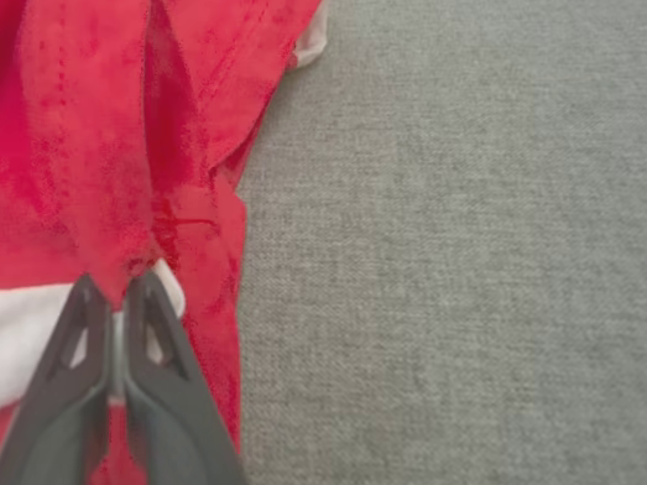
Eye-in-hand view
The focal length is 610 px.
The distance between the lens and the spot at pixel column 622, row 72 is 7.8 in.
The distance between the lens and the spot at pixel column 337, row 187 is 6.2 in.
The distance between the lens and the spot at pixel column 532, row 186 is 6.3 in.
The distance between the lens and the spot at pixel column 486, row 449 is 4.5 in.
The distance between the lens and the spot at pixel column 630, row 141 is 6.9 in.
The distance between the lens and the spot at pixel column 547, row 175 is 6.5 in.
